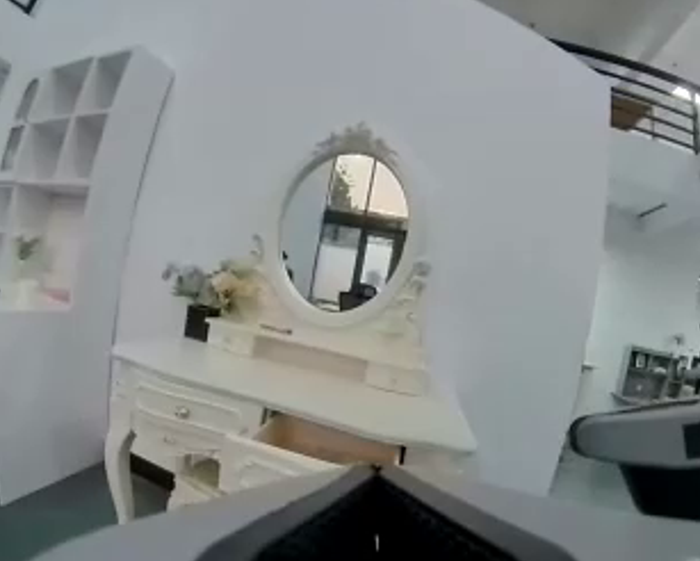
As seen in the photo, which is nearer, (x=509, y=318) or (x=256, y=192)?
(x=509, y=318)

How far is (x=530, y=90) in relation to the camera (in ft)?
3.723

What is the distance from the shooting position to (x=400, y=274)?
1.153 m

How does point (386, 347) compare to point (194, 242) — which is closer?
point (386, 347)

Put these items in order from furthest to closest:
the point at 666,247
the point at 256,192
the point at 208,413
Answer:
the point at 666,247, the point at 256,192, the point at 208,413

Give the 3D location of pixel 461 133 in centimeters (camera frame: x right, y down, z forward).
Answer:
(40.0, -54.1, 116.9)

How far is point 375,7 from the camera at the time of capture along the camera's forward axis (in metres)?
1.282

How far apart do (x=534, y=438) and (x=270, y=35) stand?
1.995m

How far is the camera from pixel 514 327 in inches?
43.04

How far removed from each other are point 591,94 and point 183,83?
1.810m

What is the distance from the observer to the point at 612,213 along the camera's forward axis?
334.4 cm

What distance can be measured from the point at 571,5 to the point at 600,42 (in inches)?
22.03

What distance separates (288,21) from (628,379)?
181.05 inches

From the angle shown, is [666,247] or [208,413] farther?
[666,247]

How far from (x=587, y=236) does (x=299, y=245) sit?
41.47 inches

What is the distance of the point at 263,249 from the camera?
1.261 metres

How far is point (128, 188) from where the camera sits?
1.441 m

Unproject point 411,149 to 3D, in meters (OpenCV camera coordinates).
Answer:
(0.219, -0.479, 1.200)

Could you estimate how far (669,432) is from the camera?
136mm

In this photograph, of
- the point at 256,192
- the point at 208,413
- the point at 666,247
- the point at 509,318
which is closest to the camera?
the point at 208,413

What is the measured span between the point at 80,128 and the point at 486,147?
1766 millimetres

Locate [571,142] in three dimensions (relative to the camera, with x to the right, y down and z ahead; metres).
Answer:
(0.813, -0.526, 1.097)

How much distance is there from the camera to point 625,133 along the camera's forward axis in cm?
244.0
